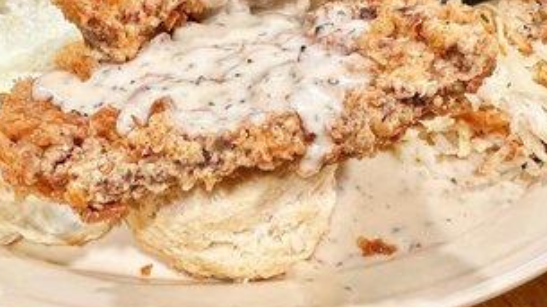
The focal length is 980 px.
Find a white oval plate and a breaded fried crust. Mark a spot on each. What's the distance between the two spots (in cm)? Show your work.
White oval plate: at (189, 302), depth ≈ 32.3 cm
Breaded fried crust: at (180, 158), depth ≈ 32.0 cm
Offset across the image ≈ 4.8 cm
Depth offset = 32.3 − 32.0 = 0.3 cm
Distance = √(offset across the image² + depth offset²) = √(4.8² + 0.3²) = 4.8 cm
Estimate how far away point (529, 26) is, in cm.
46.2
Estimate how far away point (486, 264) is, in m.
0.33
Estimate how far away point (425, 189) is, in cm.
38.2
